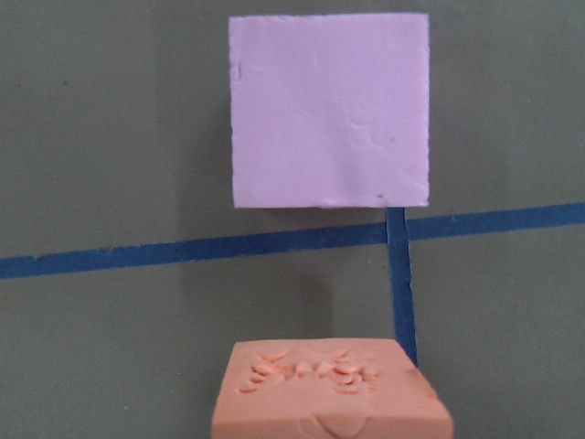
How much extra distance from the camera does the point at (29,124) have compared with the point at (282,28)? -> 0.058 m.
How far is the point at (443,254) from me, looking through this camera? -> 0.197 m.
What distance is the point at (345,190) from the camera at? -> 0.135 m.
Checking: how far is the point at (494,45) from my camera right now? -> 0.191 m.
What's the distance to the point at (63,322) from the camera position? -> 0.197 m.
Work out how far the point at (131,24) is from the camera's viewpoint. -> 0.188 m.
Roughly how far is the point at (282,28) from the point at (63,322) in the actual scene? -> 0.162 m.
